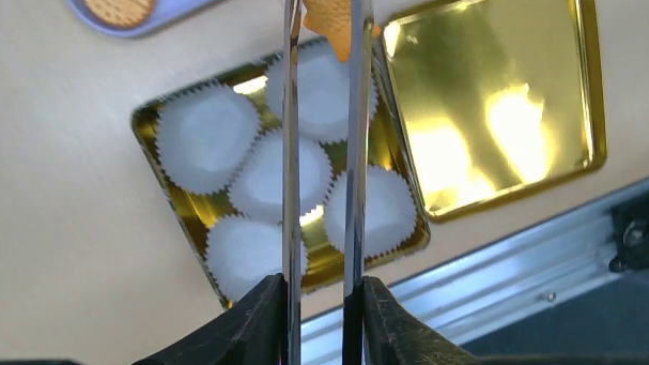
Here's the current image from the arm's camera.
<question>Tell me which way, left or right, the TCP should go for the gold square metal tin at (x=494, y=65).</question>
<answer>right</answer>
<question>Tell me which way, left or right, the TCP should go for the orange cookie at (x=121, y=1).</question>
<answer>left</answer>
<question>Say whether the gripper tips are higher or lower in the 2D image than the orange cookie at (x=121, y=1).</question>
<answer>Lower</answer>
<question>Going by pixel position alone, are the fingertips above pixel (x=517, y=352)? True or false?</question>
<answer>True</answer>
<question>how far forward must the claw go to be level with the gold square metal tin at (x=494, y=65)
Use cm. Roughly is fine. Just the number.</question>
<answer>25</answer>
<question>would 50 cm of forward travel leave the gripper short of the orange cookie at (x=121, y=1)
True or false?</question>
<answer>False</answer>
